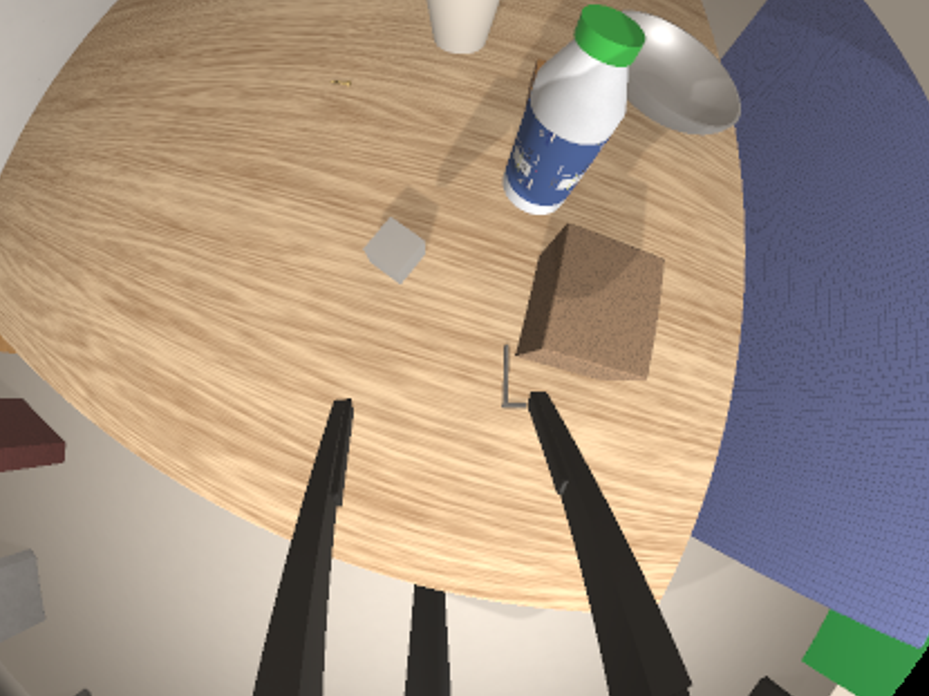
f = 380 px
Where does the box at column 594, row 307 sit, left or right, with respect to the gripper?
right
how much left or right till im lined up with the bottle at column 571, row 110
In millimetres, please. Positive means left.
-66
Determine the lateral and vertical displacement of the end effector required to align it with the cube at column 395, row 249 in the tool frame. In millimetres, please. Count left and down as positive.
(20, -15)
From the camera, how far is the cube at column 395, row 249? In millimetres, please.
228
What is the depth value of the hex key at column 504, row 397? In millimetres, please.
235
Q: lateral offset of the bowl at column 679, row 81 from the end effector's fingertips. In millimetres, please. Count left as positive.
-270
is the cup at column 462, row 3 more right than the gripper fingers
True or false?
true
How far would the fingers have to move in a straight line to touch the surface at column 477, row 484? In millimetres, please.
127
